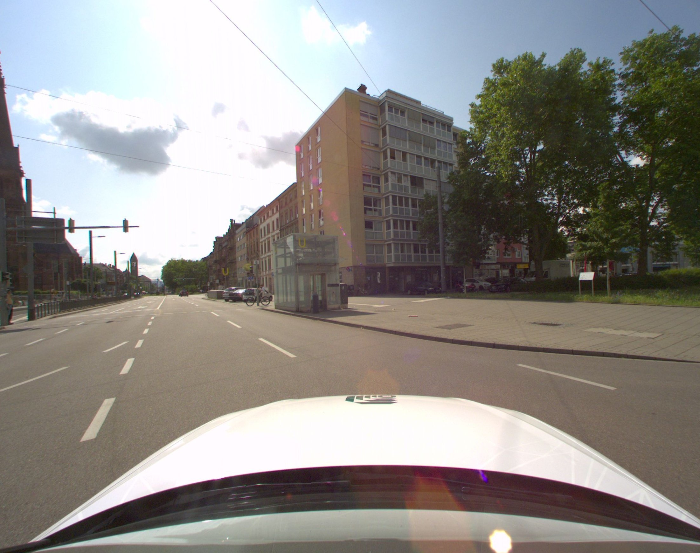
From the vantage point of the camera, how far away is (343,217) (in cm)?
3507

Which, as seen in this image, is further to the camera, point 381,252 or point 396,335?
point 381,252

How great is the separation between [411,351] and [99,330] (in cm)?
1333

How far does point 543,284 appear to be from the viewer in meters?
26.0

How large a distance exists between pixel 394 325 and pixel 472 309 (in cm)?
594

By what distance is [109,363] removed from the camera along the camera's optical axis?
23.3 ft

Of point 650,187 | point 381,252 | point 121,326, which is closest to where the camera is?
point 121,326

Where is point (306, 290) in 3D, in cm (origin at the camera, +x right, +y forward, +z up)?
(-237, 1731, -75)

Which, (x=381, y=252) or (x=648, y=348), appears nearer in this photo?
(x=648, y=348)

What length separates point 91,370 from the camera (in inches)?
261

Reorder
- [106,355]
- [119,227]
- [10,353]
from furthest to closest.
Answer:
1. [119,227]
2. [10,353]
3. [106,355]

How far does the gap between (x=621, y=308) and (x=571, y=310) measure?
6.48ft

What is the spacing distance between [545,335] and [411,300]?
43.3ft

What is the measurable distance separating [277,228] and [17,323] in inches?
1541

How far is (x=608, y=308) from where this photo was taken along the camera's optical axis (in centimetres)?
1222

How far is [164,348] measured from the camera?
8593 millimetres

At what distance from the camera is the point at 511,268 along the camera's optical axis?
4913cm

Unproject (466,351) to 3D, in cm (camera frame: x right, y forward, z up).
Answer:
(261, 675, -166)

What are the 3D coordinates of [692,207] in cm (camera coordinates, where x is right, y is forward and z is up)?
(2334, 1974, 464)

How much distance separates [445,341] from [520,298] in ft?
38.6

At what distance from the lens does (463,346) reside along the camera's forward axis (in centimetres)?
725

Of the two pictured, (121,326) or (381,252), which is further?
(381,252)

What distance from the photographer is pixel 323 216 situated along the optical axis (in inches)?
1558
